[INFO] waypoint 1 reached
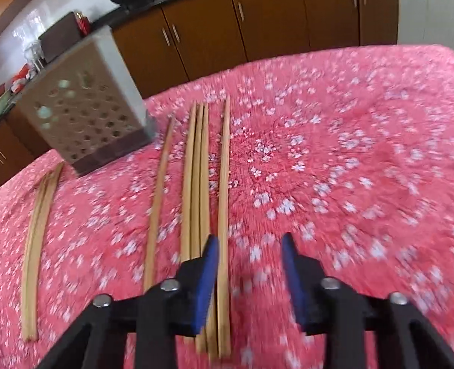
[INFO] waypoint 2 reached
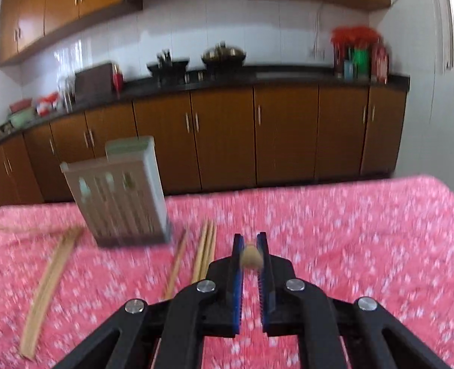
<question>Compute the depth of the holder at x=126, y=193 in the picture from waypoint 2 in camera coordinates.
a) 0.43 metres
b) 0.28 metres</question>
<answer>b</answer>
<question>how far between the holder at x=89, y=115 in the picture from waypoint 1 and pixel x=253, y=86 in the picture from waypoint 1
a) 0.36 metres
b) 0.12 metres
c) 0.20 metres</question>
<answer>c</answer>
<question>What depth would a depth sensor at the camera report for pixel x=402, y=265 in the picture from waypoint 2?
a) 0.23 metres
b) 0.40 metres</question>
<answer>a</answer>
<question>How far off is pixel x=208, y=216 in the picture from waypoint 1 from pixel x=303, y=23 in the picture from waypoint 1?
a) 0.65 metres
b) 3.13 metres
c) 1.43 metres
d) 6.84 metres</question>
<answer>c</answer>
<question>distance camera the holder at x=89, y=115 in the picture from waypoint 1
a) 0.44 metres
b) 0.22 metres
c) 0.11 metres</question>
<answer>b</answer>
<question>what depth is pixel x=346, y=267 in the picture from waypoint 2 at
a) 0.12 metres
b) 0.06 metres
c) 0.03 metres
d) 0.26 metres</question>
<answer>d</answer>
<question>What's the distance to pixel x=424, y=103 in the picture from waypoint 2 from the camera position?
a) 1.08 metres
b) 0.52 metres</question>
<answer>a</answer>
